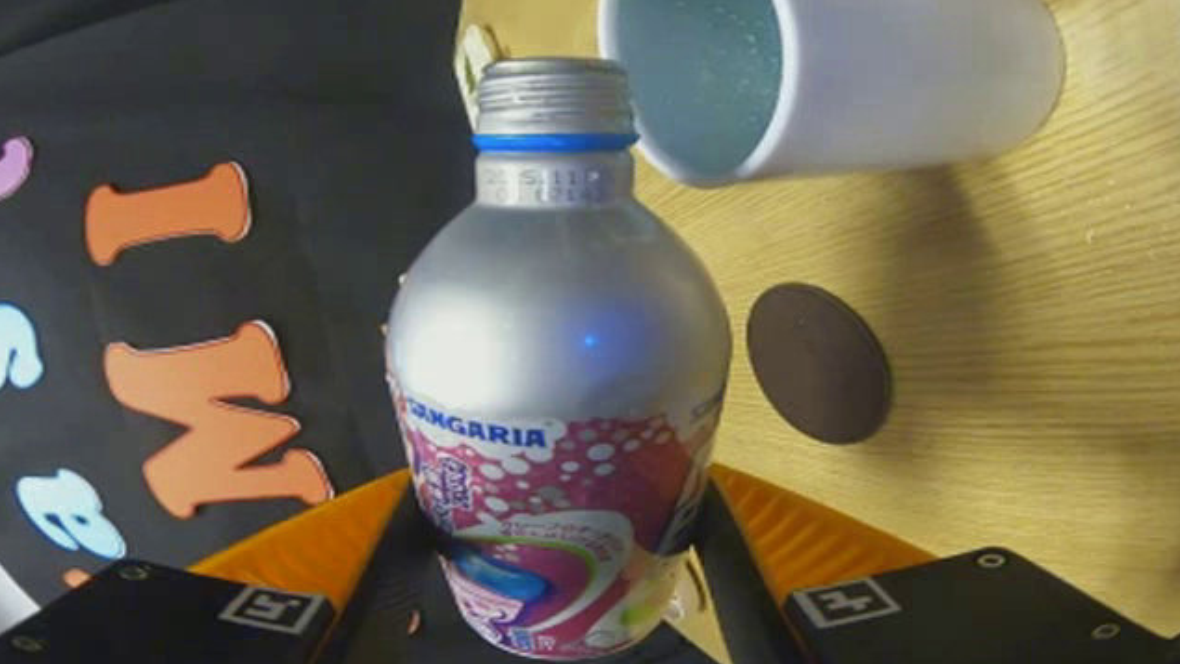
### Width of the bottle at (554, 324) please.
approx. 5.9cm

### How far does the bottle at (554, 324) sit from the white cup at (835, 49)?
approx. 6.6cm

